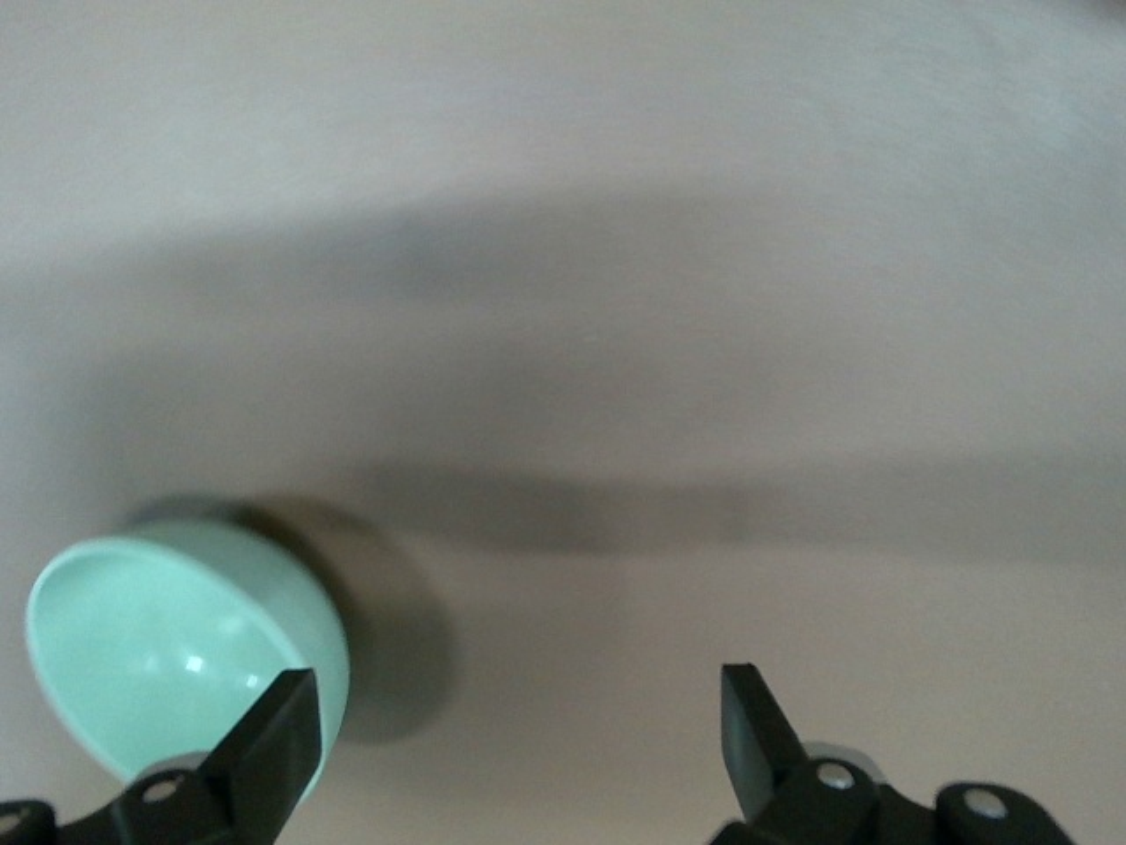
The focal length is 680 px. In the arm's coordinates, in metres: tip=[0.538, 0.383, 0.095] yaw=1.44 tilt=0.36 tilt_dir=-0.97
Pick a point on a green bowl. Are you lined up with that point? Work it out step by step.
Green bowl: pixel (159, 661)
Going straight down, the gripper lands at: (605, 500)
Gap right in the image ≈ -0.189 m
Gap up in the image ≈ -0.081 m
Image right, in the arm's axes = (cos(yaw), sin(yaw)) = (cos(1.44), sin(1.44)) = (0.130, 0.991)
Image up, in the arm's axes = (-sin(yaw), cos(yaw)) = (-0.991, 0.130)
Move = gap right · image right + gap up · image up = -0.189 · (0.130, 0.991) + (-0.081) · (-0.991, 0.130) = (0.056, -0.198) m
Goal = tip + move = (0.538, 0.383) + (0.056, -0.198) = (0.594, 0.185) m
Length of the move = √(0.056² + (-0.198)²) = 0.206 m
Lined up (within 0.02 m)? 0.206 ≥ 0.02, so no
